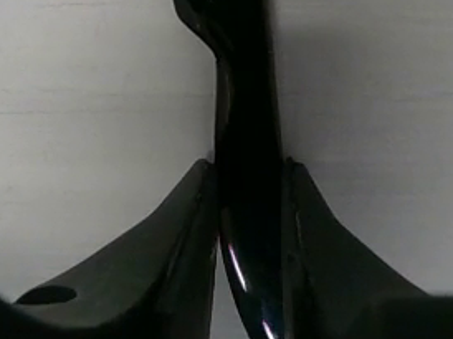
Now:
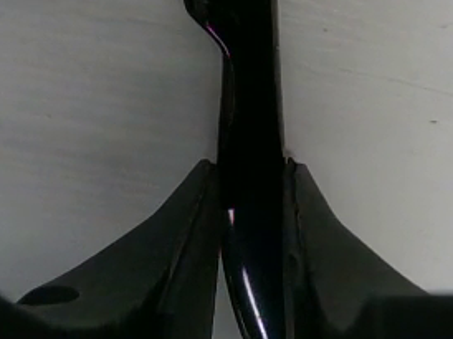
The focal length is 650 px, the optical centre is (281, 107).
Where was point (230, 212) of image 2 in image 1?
moved
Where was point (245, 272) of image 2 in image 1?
moved
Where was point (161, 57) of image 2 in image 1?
out of view
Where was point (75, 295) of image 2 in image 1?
on the gripper
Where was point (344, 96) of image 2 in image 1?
out of view
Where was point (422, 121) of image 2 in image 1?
out of view
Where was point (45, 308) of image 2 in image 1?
on the gripper
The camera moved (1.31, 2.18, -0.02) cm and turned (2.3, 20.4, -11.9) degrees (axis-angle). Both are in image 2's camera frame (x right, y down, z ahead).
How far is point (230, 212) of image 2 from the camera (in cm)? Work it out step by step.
In image 1: it moved, so can't triangulate
Depth ≈ 14.5 cm
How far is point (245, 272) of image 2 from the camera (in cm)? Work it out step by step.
In image 1: it moved, so can't triangulate
Depth ≈ 14.9 cm
